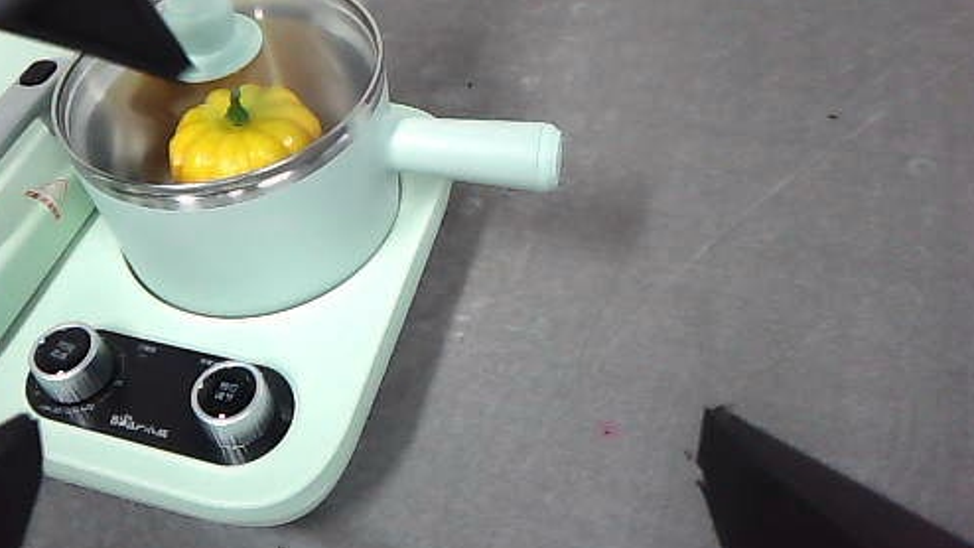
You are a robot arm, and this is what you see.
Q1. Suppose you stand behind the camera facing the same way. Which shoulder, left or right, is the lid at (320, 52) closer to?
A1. left

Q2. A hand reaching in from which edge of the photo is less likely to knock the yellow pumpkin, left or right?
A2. right

